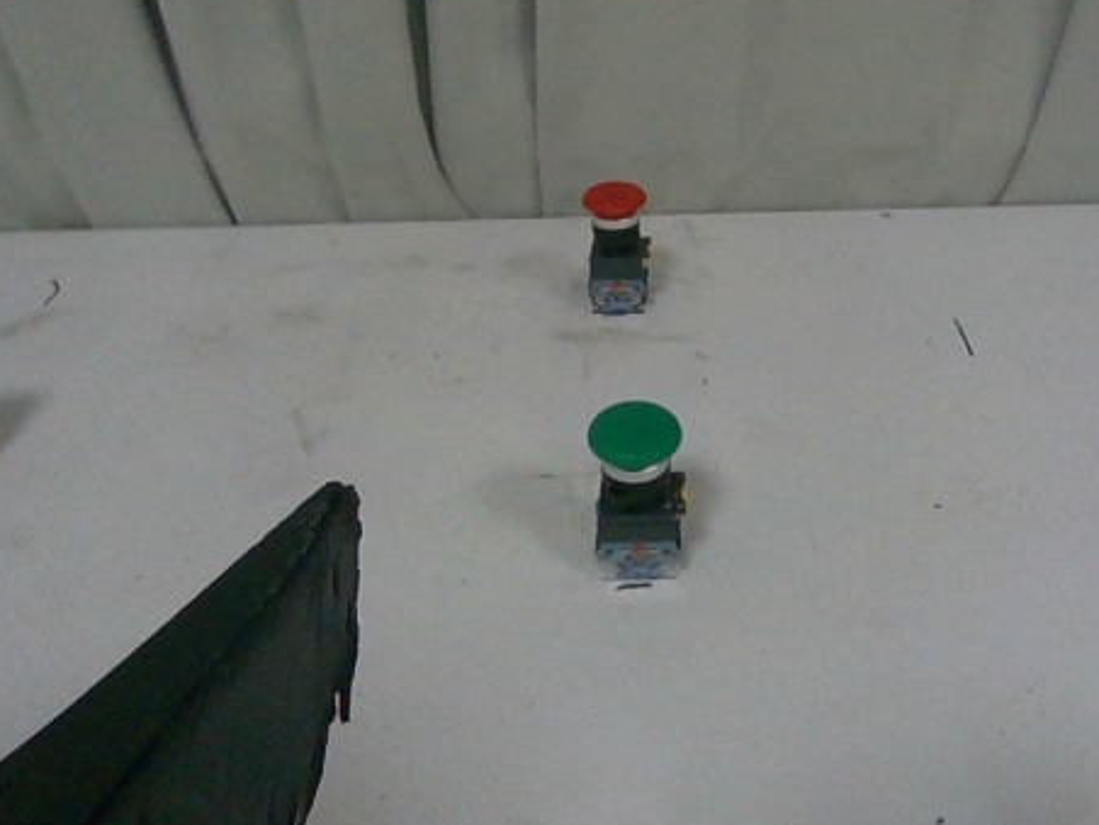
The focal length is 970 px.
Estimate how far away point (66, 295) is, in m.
0.639
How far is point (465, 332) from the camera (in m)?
0.589
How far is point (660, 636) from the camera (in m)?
0.397
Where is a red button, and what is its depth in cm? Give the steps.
Position in the image: (613, 198)
Edges: (584, 200), (645, 200)
Size in the image = 645 − 584 = 61 px
Actual size ≈ 3.6 cm
Depth = focal length × actual size / size in the image = 970 × 3.6 / 61 = 57.2 cm
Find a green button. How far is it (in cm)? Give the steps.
Position in the image: (633, 434)
Edges: (589, 436), (679, 436)
Size in the image = 679 − 589 = 90 px
Actual size ≈ 3.5 cm
Depth = focal length × actual size / size in the image = 970 × 3.5 / 90 = 37.7 cm
